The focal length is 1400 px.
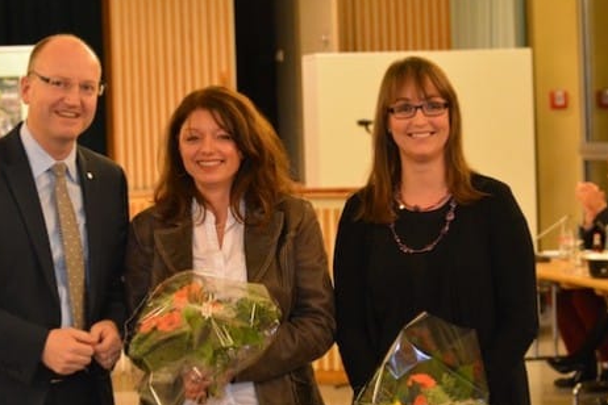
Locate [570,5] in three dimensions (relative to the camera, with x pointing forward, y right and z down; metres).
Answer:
(11.71, 2.22, -1.64)

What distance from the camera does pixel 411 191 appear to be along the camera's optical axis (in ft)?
11.4

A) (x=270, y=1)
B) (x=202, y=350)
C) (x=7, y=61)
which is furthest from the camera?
(x=270, y=1)

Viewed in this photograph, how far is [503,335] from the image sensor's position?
11.1ft

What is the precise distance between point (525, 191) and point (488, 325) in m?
7.99

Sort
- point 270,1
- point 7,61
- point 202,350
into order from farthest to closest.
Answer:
point 270,1
point 7,61
point 202,350

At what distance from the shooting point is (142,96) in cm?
1179

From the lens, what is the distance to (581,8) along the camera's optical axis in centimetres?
1145

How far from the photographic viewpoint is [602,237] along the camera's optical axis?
846 centimetres

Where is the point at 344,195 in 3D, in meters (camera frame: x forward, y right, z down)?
(8.40, 0.24, -0.04)

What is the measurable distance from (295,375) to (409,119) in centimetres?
68

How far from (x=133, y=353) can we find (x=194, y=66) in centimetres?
884

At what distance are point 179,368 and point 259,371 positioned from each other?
8.5 inches

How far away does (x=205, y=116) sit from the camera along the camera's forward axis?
3.35m

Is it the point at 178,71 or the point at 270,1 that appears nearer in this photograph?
the point at 178,71

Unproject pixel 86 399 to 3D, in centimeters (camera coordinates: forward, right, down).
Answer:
(340, -53, 48)

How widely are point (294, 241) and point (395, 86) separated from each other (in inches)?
17.9

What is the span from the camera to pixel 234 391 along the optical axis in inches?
129

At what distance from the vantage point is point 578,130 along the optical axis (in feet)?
38.0

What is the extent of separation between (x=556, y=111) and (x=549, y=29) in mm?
686

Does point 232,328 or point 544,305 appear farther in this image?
point 544,305

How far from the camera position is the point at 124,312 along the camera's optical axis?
3.44m

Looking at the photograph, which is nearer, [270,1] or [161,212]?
[161,212]
